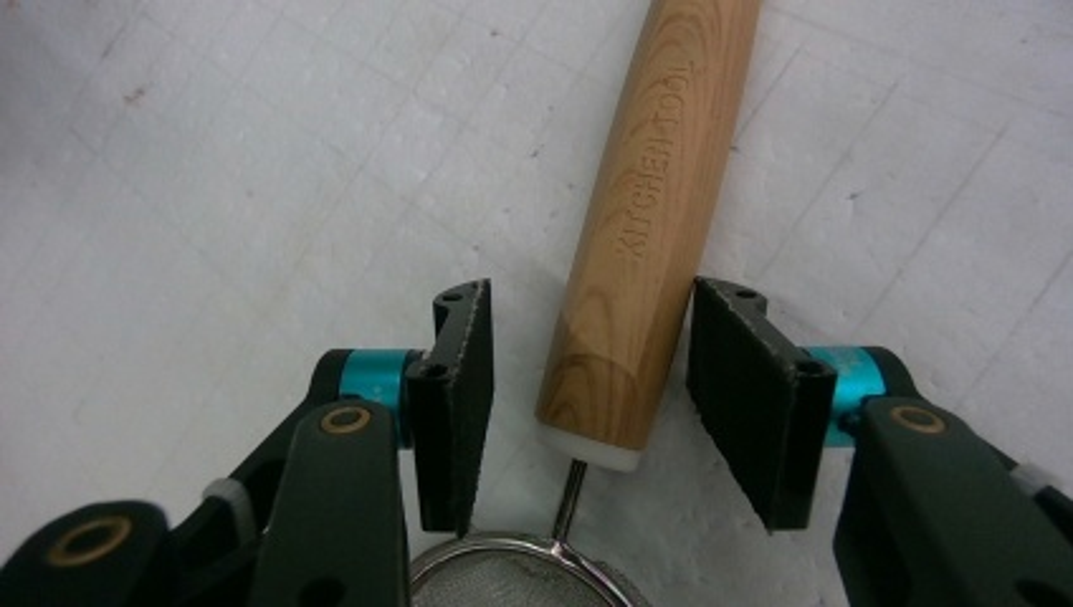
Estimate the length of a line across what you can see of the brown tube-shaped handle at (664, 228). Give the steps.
Real span ≈ 2.2 cm
Endpoints: (591, 208), (705, 240)
Apparent span = √((705 − 591)² + (240 − 208)²) = 118 px
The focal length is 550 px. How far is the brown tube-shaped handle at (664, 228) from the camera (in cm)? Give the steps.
Distance from the camera = focal length × real span ÷ apparent span = 550 × 2.2 ÷ 118 = 10.3 cm
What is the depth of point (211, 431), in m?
0.146
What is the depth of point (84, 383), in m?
0.166
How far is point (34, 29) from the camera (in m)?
0.208
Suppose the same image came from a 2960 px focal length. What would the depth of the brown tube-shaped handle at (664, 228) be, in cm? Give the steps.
Distance from the camera = focal length × real span ÷ apparent span = 2960 × 2.2 ÷ 118 = 55.2 cm
